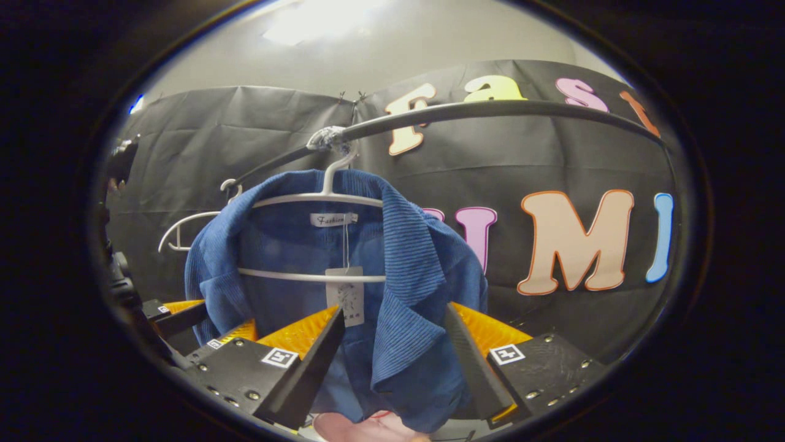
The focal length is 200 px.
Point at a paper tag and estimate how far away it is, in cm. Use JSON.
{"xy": [322, 220], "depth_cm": 18.8}
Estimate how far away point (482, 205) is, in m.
0.49
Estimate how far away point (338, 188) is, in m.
0.19
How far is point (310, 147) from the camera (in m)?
0.19
